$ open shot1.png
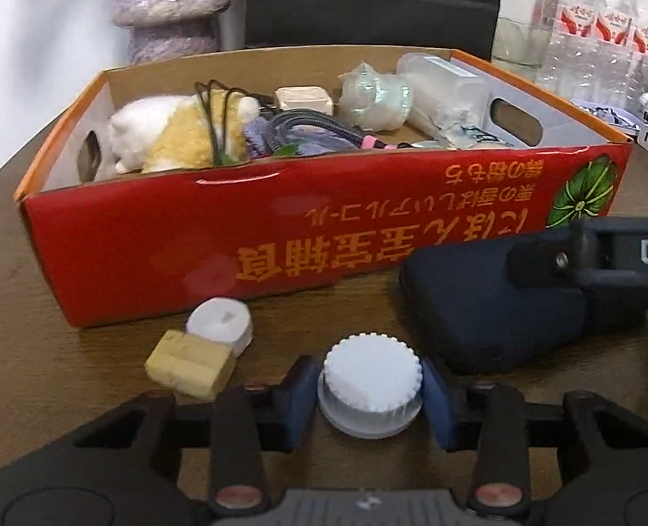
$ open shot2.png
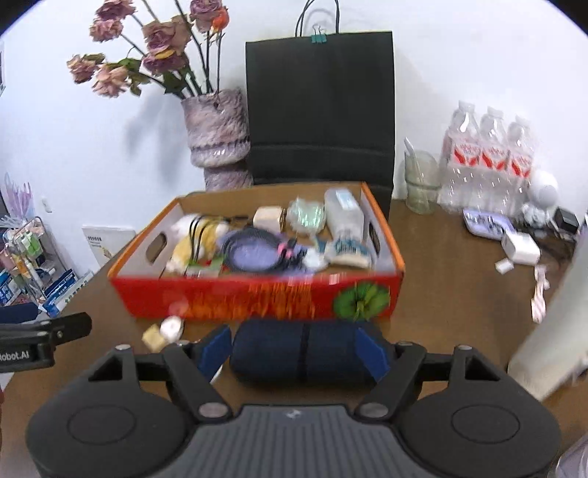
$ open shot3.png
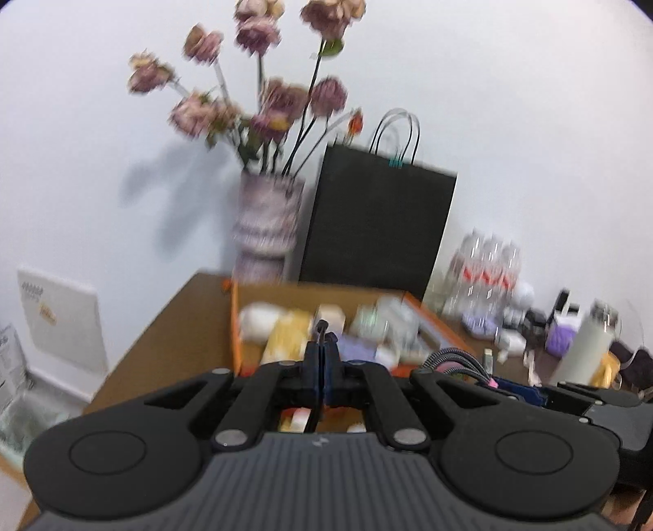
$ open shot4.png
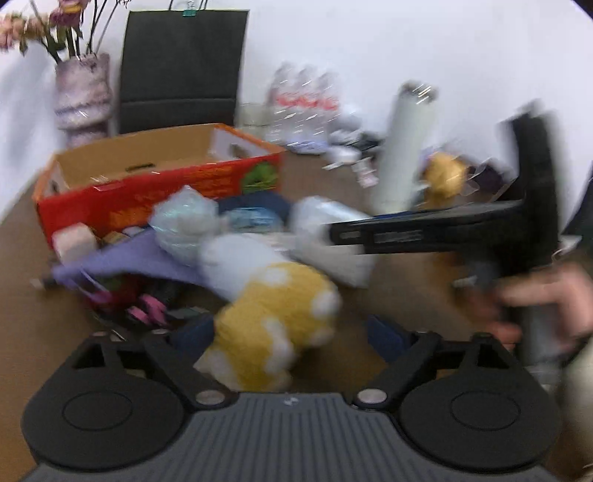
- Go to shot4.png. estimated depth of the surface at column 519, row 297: 12.8cm
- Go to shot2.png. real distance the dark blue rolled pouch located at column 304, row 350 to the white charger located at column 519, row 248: 37.8cm
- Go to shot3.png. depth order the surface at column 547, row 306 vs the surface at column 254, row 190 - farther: the surface at column 547, row 306
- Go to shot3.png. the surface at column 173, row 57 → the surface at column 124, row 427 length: 77.6cm
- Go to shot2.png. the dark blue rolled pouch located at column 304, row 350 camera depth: 22.8cm
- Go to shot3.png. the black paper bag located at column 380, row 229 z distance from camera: 57.1cm
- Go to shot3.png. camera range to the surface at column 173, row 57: 51.6cm
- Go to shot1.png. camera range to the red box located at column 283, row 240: 18.8cm
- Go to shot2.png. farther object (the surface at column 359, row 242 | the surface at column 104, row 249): the surface at column 104, row 249
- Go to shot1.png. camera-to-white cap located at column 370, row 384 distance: 14.2cm
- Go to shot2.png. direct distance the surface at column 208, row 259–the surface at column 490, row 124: 54.4cm
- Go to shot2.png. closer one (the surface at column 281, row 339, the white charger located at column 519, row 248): the surface at column 281, row 339
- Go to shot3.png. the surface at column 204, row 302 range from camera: 53.5cm
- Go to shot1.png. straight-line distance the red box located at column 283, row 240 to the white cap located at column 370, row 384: 7.5cm
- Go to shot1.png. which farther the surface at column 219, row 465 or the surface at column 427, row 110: the surface at column 427, row 110
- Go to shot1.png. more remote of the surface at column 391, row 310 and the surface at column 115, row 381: the surface at column 391, row 310
